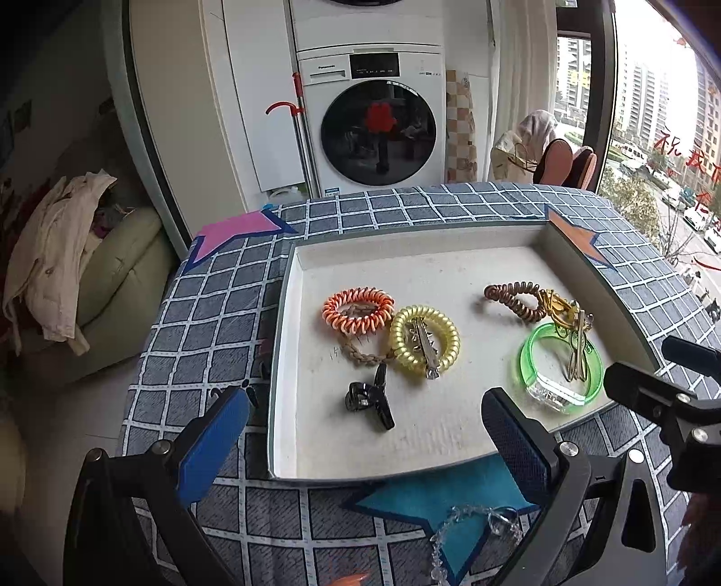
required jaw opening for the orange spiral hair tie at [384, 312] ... 54 millimetres
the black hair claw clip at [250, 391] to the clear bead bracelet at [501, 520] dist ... 194 millimetres
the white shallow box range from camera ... 165 millimetres
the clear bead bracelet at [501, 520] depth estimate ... 114 millimetres
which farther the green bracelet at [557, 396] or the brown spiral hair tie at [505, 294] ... The brown spiral hair tie
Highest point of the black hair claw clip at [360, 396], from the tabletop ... 24 millimetres
